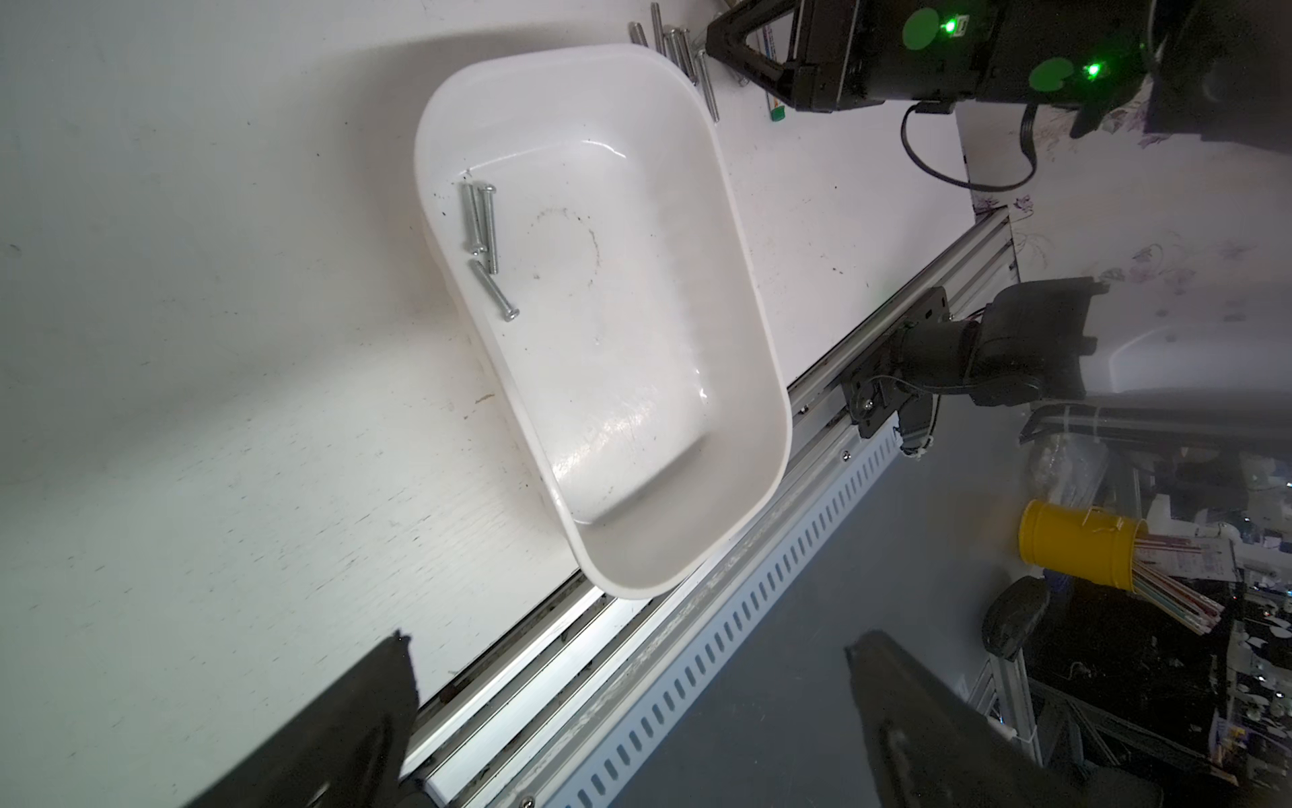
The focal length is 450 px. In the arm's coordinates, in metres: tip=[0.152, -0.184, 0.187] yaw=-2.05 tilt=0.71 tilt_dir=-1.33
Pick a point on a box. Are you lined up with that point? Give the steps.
Box: at (629, 314)
Going straight down, the gripper lands at: (461, 491)
Offset right in the picture ~ 0.102 m
Offset up in the picture ~ 0.096 m
Picture right, in the arm's axes = (cos(yaw), sin(yaw)) = (cos(-2.05), sin(-2.05)) = (-0.461, -0.887)
Picture up, in the arm's axes = (-sin(yaw), cos(yaw)) = (0.887, -0.461)
Move = offset right * picture right + offset up * picture up = 0.102 * (-0.461, -0.887) + 0.096 * (0.887, -0.461) = (0.038, -0.135) m
Target = tip + move = (0.152, -0.184) + (0.038, -0.135) = (0.190, -0.319) m
Length of the move = sqrt(0.038**2 + (-0.135)**2) = 0.140 m
Lined up (within 0.02 m)? 0.140 >= 0.02, so no
